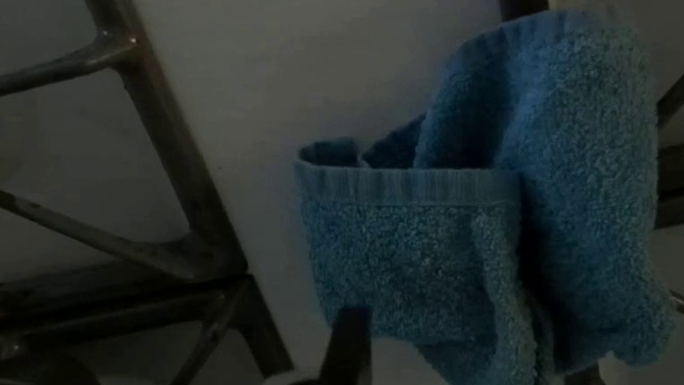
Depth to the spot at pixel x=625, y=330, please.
25.2cm
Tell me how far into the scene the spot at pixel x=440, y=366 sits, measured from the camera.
29.7cm
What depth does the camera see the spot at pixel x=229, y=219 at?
32.5cm
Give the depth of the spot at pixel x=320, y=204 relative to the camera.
27.4cm
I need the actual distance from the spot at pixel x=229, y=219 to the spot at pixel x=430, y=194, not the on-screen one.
11.5cm
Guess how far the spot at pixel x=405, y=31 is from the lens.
27.4cm
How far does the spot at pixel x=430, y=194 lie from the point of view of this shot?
25.1cm
